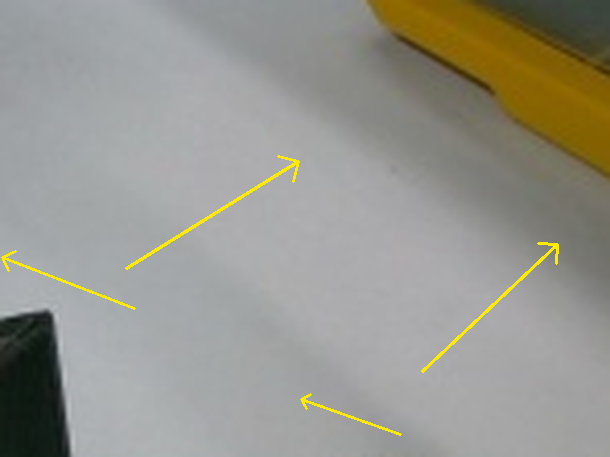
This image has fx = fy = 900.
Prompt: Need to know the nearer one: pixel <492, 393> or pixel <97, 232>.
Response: Pixel <492, 393>.

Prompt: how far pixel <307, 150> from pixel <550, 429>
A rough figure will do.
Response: 13 cm.

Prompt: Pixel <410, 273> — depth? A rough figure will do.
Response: 26 cm.

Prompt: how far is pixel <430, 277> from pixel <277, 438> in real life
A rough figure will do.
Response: 7 cm.

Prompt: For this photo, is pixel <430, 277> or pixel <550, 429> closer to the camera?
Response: Pixel <550, 429>.

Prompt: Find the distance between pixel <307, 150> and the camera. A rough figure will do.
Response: 30 cm.

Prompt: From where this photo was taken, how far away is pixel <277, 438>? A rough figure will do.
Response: 22 cm.

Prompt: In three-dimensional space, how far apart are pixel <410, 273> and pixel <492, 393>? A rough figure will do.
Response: 5 cm.

